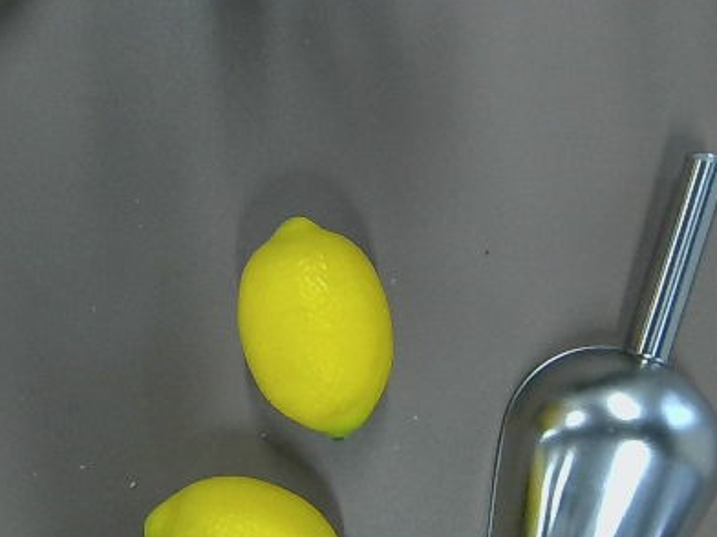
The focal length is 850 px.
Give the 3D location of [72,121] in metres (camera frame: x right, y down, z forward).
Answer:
(-0.135, -0.070, 0.387)

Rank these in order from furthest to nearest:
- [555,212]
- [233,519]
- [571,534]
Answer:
[555,212], [571,534], [233,519]

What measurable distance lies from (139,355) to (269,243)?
0.290 ft

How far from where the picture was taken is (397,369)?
15.62 inches

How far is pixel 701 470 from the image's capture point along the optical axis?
14.98 inches

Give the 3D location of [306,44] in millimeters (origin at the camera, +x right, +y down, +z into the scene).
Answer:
(-25, -106, 398)

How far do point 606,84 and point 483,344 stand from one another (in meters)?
0.135

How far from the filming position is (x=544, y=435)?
15.20 inches

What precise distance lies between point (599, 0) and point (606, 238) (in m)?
0.113

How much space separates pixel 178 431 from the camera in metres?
0.388

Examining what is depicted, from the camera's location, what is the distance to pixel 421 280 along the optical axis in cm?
39.9

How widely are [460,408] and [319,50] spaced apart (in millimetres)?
180

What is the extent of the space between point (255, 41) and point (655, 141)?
0.635 ft

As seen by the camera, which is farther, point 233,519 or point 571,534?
point 571,534

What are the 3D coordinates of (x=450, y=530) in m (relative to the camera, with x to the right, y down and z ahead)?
(0.041, 0.119, 0.396)

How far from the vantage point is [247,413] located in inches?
15.37

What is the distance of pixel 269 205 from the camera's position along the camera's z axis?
394mm

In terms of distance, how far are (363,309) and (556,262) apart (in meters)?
0.111

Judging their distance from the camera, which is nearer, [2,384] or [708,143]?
[2,384]

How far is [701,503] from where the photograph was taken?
1.260 ft

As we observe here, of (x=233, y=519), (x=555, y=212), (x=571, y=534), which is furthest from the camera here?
(x=555, y=212)

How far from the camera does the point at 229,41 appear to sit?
0.395m
